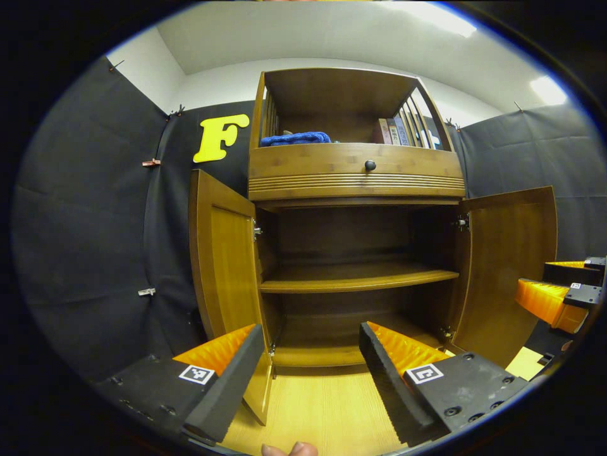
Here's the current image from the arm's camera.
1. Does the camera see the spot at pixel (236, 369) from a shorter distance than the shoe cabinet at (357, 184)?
yes
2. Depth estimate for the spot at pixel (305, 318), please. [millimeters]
795 mm
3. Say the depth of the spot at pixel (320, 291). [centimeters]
44.8 cm
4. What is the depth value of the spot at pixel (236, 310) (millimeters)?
271 mm
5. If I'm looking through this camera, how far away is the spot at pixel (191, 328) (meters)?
0.850 m
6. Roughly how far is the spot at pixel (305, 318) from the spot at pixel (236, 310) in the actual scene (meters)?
0.616 m
